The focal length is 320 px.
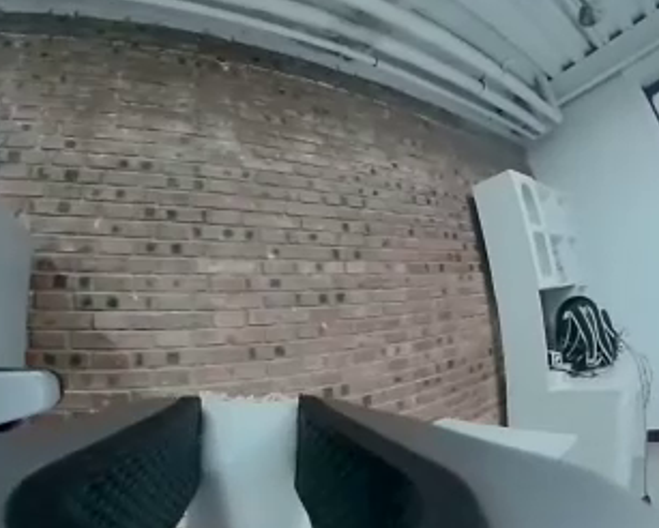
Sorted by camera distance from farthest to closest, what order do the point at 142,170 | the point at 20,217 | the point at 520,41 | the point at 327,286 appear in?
the point at 520,41 → the point at 327,286 → the point at 142,170 → the point at 20,217

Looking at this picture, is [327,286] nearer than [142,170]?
No

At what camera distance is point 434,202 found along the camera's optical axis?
1.766 m

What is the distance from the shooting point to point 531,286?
1.617 m

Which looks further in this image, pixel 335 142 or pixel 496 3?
pixel 496 3

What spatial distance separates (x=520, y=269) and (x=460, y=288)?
33.5 centimetres

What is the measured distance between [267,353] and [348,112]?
1.224 meters

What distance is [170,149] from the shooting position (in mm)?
1010

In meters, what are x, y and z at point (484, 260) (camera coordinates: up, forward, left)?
(0.011, 1.908, -0.913)

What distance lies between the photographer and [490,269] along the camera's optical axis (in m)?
1.930

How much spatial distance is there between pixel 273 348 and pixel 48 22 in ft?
5.330

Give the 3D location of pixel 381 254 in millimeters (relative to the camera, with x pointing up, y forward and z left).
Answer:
(41, 1449, -227)

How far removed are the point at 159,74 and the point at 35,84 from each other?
0.492 metres

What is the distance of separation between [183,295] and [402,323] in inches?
36.50

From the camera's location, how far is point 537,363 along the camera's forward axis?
1558 mm

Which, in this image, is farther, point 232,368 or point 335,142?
point 335,142

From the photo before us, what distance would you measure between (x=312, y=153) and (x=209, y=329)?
857mm

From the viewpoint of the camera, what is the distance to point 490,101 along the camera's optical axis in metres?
2.020

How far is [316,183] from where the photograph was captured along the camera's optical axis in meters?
1.339

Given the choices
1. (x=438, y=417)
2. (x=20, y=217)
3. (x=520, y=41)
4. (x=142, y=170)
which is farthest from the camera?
(x=520, y=41)

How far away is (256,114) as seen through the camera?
1253mm

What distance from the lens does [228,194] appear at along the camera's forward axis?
3.617 feet

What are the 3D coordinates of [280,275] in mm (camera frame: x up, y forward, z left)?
(-43, 1151, 174)
